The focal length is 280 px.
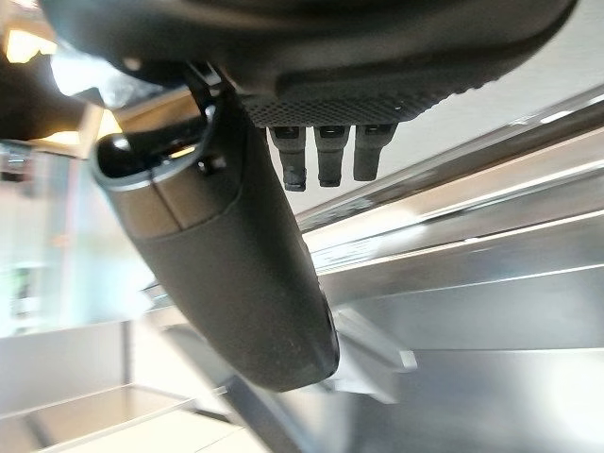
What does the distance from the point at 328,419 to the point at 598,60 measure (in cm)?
33.5

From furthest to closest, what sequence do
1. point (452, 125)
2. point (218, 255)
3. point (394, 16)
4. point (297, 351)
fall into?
1. point (452, 125)
2. point (297, 351)
3. point (218, 255)
4. point (394, 16)

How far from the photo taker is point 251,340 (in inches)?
3.20

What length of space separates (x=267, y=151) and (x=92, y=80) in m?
0.035

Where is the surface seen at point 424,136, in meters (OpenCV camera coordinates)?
(0.080, -0.065, 0.187)

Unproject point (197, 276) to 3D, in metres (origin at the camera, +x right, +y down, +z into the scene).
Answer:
(-0.024, 0.009, 0.066)

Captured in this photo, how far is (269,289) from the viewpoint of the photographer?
0.238 ft

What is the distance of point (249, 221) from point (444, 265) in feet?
0.484

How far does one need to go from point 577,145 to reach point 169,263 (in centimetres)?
15.7

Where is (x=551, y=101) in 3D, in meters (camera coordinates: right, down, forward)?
(0.115, -0.062, 0.131)

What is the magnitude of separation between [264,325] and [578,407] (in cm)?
26.2

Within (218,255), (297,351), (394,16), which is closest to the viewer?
(394,16)

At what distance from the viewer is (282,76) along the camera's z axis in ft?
0.170

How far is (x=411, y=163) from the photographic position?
201mm

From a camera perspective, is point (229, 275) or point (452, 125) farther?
point (452, 125)

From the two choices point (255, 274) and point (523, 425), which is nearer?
point (255, 274)

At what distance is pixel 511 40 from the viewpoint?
0.045 metres

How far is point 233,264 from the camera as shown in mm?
66

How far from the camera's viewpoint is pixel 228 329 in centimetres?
7.8

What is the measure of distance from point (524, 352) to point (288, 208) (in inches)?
8.73

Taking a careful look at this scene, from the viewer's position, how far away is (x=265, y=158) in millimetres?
65

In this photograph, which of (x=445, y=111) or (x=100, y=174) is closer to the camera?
(x=100, y=174)

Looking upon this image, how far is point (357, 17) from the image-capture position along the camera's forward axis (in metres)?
0.043
